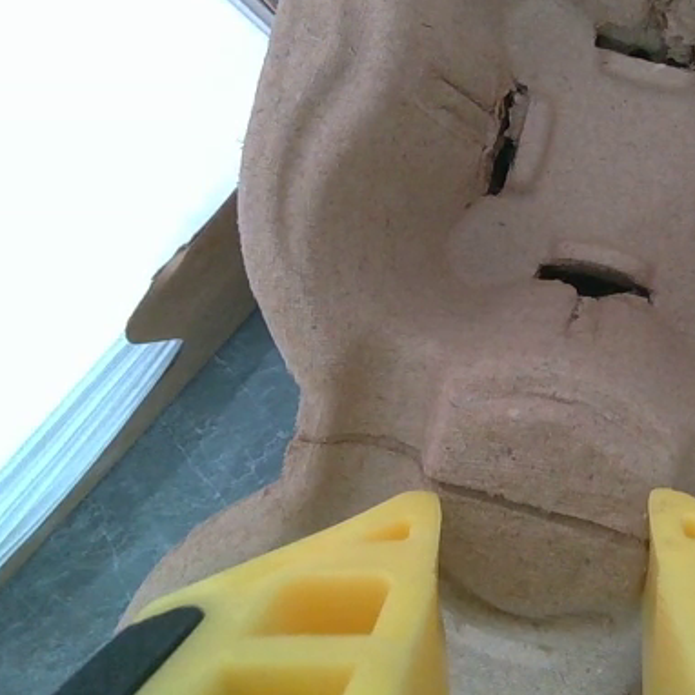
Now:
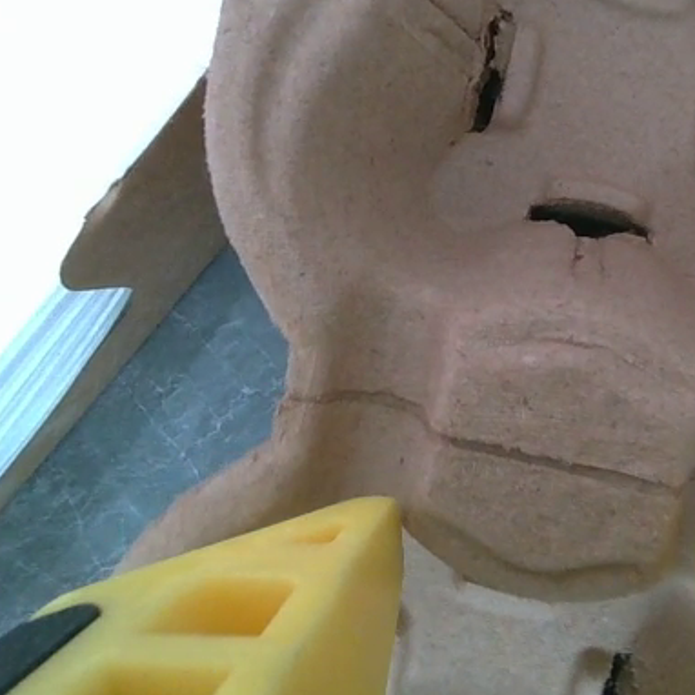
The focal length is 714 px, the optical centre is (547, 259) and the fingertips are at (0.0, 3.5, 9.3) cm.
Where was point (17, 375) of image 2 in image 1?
[73, 419]
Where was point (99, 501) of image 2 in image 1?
[135, 538]
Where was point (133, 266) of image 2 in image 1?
[187, 319]
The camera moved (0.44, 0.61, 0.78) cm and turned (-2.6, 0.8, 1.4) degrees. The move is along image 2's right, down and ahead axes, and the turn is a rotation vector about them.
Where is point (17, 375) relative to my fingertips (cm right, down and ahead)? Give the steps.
Same point in image 1: (73, 419)
Lens distortion: small
Without the rotation = (73, 419) rotated by (2.6, -0.8, -1.4) degrees = (67, 398)
Disparity in x = 67 - 17 = 50 px
Pixels from centre = 67 - 547 = -480 px
Depth = (focal length × move right - pixels from centre × move ahead) / disparity = (714 × 0.44 - (-480) × 0.78) / 50 = (314.16 - (-374.4)) / 50 = 688.56 / 50 = 13.8 cm
Right of the camera ≈ -10.4 cm
Down from the camera ≈ 2.3 cm
Offset = (right, down, depth) - fingertips = (-10.4, 2.3, 13.8) - (0.0, 3.5, 9.3) = (-10.4, -1.2, 4.5) cm
Is that point where the fingertips would close? no
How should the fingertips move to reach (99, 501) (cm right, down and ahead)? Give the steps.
Same point in image 1: (135, 538)
Lens distortion: small
Without the rotation = (135, 538) rotated by (2.6, -0.8, -1.4) degrees = (135, 513)
Disparity in x = 135 - 99 = 36 px
Pixels from centre = 135 - 547 = -412 px
Depth = (focal length × move right - pixels from centre × move ahead) / disparity = (714 × 0.44 - (-412) × 0.78) / 36 = (314.16 - (-321.36)) / 36 = 635.52 / 36 = 17.7 cm
Right of the camera ≈ -11.3 cm
Down from the camera ≈ 6.0 cm
Offset = (right, down, depth) - fingertips = (-11.3, 6.0, 17.7) - (0.0, 3.5, 9.3) = (-11.3, 2.5, 8.4) cm
Is that point where the fingertips would close? no
